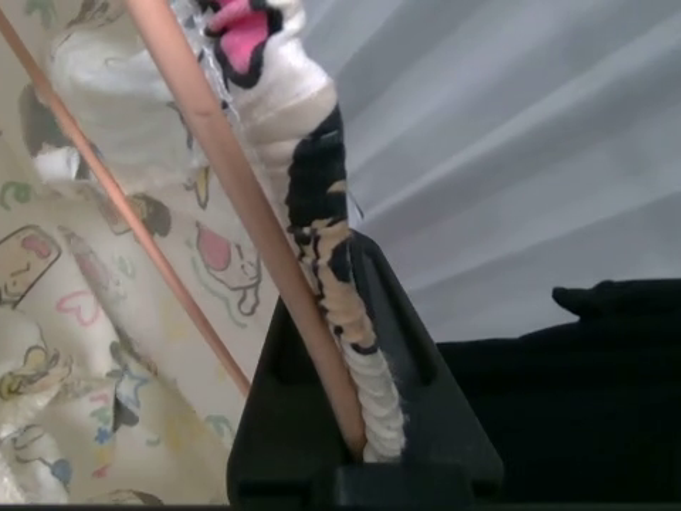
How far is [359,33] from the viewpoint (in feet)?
4.42

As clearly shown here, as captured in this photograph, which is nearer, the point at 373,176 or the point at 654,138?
the point at 654,138

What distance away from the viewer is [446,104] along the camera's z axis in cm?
128.3

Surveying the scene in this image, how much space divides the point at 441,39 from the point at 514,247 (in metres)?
0.57

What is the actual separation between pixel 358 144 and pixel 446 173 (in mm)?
351

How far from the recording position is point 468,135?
1246 mm

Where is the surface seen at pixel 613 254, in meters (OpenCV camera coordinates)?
(0.592, -0.001, 1.060)

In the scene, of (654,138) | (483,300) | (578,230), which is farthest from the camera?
(483,300)

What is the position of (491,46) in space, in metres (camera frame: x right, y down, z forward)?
(0.357, -0.498, 1.131)

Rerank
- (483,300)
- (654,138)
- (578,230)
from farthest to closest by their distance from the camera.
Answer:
(483,300) > (578,230) > (654,138)

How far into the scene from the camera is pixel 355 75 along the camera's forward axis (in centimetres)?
140.6

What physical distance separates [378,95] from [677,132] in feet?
2.51

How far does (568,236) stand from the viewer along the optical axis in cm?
114.4

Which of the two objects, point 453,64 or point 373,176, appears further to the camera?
point 373,176

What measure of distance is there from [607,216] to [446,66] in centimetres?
54.8

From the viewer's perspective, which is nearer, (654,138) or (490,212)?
(654,138)

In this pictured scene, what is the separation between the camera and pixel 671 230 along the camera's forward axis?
95.6cm

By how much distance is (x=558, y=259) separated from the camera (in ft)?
3.85

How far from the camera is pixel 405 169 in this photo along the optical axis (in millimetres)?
1425

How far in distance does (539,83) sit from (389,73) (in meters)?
0.44

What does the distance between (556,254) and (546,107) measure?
35.1cm

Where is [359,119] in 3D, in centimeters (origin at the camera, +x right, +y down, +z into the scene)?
(5.9, -43.4, 149.1)

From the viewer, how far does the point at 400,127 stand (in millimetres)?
1405
